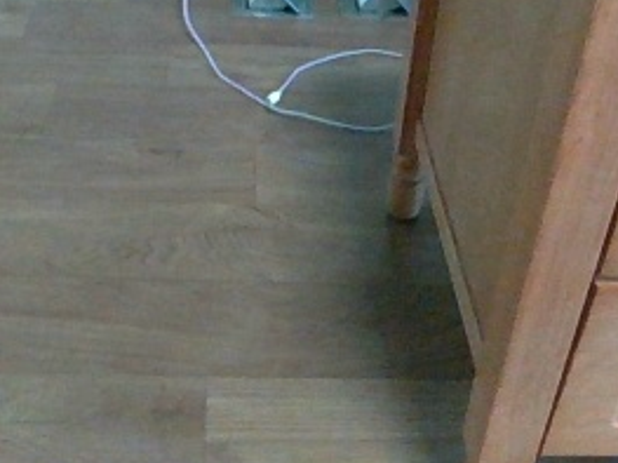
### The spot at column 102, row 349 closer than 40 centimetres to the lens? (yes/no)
no

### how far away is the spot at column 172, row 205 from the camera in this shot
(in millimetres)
977 millimetres

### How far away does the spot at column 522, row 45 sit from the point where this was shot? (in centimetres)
51.8 centimetres

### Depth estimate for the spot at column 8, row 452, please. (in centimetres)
73.5 centimetres

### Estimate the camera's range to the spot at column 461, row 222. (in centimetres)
70.7 centimetres

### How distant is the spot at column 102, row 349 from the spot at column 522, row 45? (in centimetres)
47.3 centimetres

